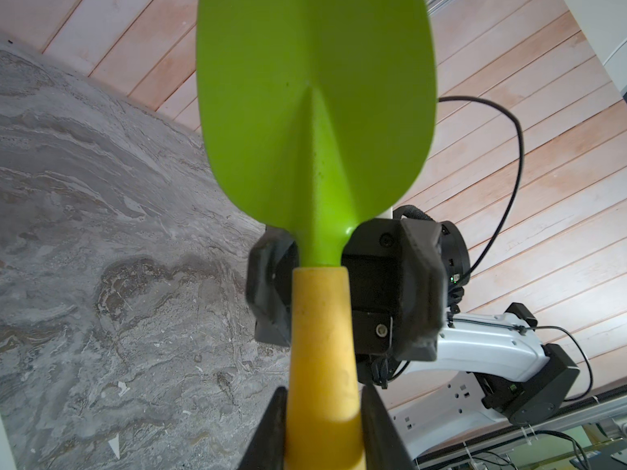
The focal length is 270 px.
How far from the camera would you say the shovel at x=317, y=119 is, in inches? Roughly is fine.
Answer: Its depth is about 4 in.
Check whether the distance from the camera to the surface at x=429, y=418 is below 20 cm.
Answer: No
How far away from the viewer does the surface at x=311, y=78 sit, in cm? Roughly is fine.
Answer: It's 9 cm away.
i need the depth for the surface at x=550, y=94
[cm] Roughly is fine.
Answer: The camera is 63 cm from the surface at x=550, y=94.
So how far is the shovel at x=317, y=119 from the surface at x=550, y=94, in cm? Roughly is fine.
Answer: Estimated: 84 cm.
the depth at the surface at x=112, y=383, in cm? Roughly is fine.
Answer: About 29 cm from the camera.
